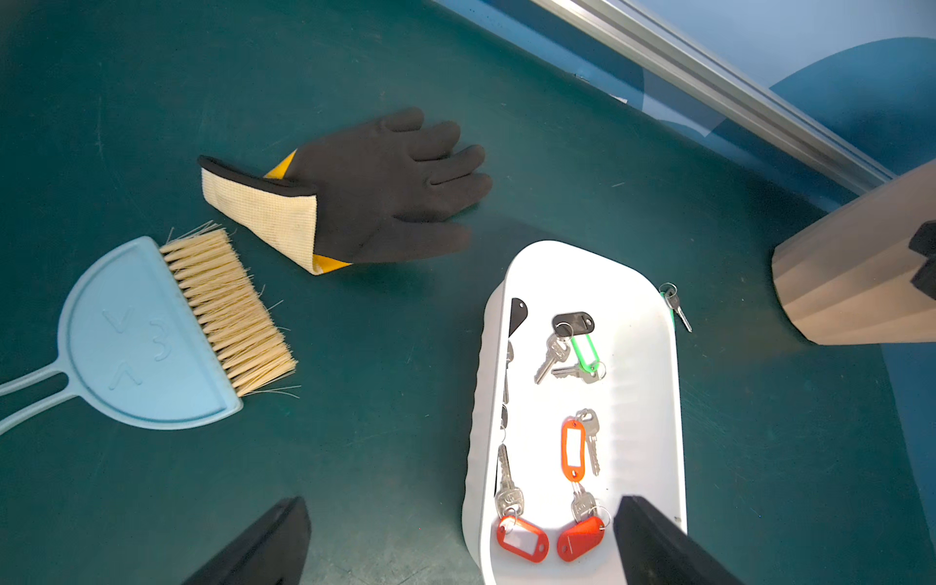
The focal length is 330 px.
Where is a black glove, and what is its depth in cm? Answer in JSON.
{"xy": [381, 175], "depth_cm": 25.7}
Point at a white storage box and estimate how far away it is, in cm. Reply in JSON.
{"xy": [635, 399], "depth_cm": 28.4}
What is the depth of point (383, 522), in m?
0.22
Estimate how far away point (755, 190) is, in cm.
48.2
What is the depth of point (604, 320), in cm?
30.9
